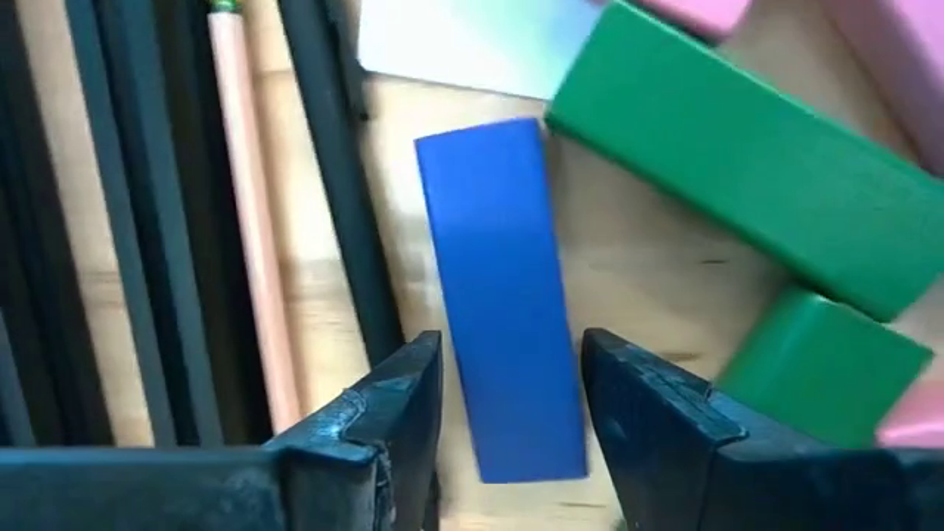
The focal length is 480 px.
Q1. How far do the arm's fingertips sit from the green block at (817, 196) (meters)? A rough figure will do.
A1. 0.06 m

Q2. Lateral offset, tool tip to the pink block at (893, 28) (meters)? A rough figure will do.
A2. Right by 0.06 m

